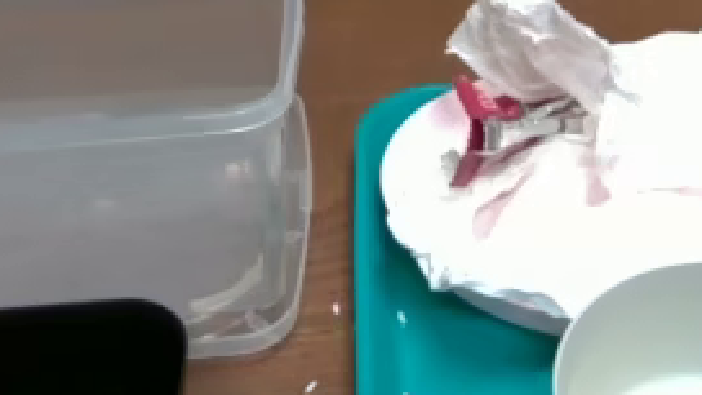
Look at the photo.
Operator: Are the camera and pixel (202, 83) less than 35 centimetres apart?
Robot: no
Operator: Out of pixel (638, 94) and pixel (429, 96), which one is the farther away?
Robot: pixel (429, 96)
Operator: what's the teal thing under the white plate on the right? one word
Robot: tray
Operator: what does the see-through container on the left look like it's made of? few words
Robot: clear plastic
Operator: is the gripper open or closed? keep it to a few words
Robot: can't tell from this view
Operator: I need to know if the spot at (579, 52) is closer than 20 centimetres to the camera.
Robot: no
